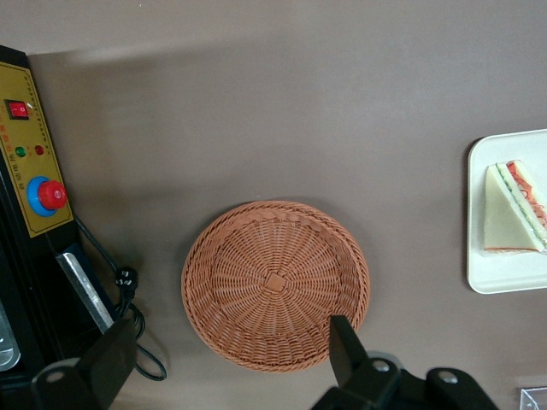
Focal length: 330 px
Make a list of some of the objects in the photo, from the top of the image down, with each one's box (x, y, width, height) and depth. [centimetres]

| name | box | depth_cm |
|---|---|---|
| white plate | [468, 130, 79, 164] | 55.7 |
| sandwich | [484, 161, 63, 92] | 47.0 |
| round wicker basket | [182, 201, 188, 171] | 55.8 |

